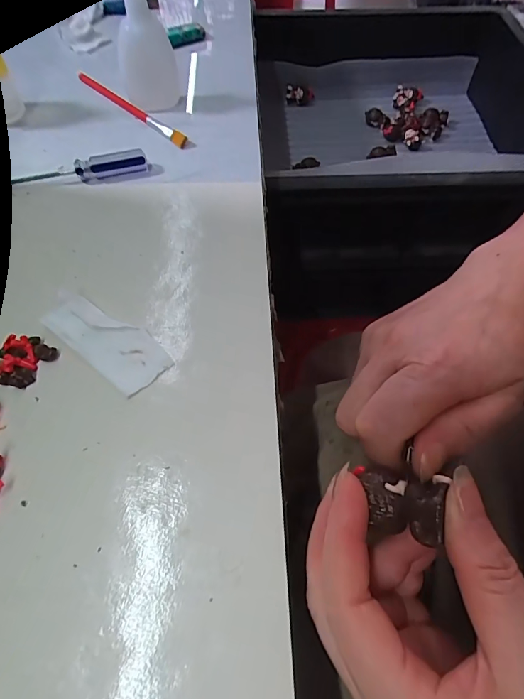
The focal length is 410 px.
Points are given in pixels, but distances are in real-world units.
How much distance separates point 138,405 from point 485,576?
0.543 feet

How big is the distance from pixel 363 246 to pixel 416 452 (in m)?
0.38

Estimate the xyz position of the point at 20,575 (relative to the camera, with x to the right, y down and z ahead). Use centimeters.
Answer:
(-10.2, 9.6, 17.3)

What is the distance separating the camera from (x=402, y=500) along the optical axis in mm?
158

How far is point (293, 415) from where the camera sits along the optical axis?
0.36 meters

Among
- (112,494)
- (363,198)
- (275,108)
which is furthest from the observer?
(275,108)

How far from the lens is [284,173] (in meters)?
0.42

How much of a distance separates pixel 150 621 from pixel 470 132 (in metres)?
0.76

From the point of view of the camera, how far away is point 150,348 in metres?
0.23

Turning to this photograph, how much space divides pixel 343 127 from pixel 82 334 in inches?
23.47

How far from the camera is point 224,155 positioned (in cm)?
32.2

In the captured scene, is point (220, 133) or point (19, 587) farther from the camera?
point (220, 133)

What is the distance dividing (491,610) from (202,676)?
0.11m

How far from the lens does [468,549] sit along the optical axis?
14.1 centimetres

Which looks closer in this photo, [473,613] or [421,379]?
[473,613]

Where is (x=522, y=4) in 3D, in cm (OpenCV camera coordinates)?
(96.5, -127.5, 151.0)

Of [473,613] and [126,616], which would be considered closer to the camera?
[473,613]

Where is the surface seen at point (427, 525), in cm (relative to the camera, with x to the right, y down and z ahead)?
(6.1, 6.5, 15.1)

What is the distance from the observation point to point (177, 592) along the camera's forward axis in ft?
0.56

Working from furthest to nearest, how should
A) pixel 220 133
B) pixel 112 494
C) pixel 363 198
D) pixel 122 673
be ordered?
pixel 363 198, pixel 220 133, pixel 112 494, pixel 122 673

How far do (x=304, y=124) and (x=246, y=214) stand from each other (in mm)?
476

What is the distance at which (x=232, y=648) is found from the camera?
0.531 ft

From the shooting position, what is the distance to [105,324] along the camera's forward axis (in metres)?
0.23
